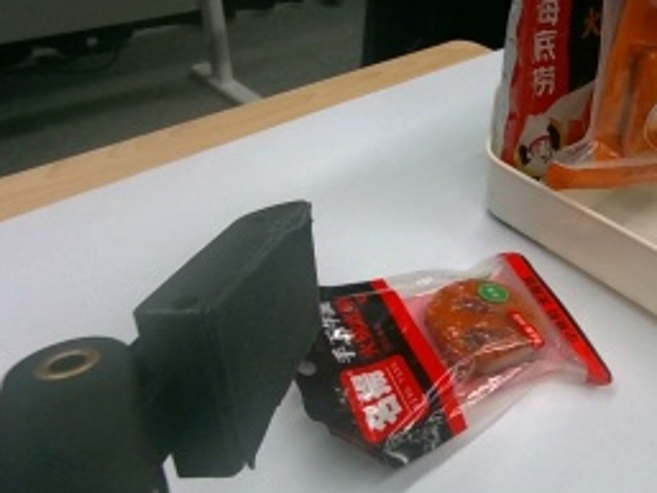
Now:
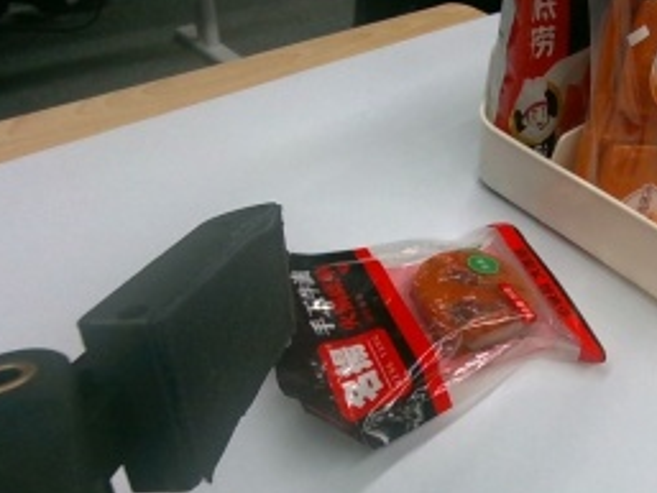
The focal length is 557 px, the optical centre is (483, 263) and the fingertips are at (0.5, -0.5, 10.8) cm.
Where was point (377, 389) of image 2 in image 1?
[396, 413]
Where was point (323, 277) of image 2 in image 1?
[343, 307]
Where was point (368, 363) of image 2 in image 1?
[387, 389]
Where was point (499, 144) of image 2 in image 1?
[506, 176]
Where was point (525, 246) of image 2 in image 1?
[533, 274]
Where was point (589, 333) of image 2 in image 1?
[595, 356]
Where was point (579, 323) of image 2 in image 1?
[585, 346]
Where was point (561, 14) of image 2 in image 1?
[560, 54]
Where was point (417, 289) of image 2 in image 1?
[432, 318]
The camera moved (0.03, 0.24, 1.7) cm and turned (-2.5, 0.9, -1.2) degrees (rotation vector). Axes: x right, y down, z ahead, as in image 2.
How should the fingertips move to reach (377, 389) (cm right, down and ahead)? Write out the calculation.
Same point in image 1: (396, 413)
Lens distortion: small
With the camera's turn undone = (396, 413) rotated by (2.5, -0.9, 1.2) degrees = (385, 386)
Disparity in x = 385 - 377 = 8 px, too small to triangulate
Estimated depth ~ 23.2 cm
Right of the camera = (x - centre x) * depth / focal length = (377 - 483) * 23.2 / 557 = -4.4 cm
Down from the camera = (y - centre y) * depth / focal length = (389 - 263) * 23.2 / 557 = 5.2 cm
Offset = (right, down, depth) - fingertips = (-4.4, 5.2, 23.2) - (0.5, -0.5, 10.8) = (-4.9, 5.7, 12.4) cm
Between the fingers? no
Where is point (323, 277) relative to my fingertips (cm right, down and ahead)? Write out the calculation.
Same point in image 1: (343, 307)
Lens distortion: small
With the camera's turn undone = (343, 307) rotated by (2.5, -0.9, 1.2) degrees = (333, 280)
Disparity in x = 333 - 323 = 10 px
Pixels from centre = 333 - 483 = -150 px
Depth = (focal length * move right - pixels from centre * move ahead) / disparity = (557 * 0.03 - (-150) * 1.7) / 10 = (16.71 - (-255)) / 10 = 271.71 / 10 = 27.2 cm
Right of the camera = (x - centre x) * depth / focal length = (323 - 483) * 27.2 / 557 = -7.8 cm
Down from the camera = (y - centre y) * depth / focal length = (277 - 263) * 27.2 / 557 = 0.7 cm
Offset = (right, down, depth) - fingertips = (-7.8, 0.7, 27.2) - (0.5, -0.5, 10.8) = (-8.3, 1.2, 16.4) cm
Between the fingers? no
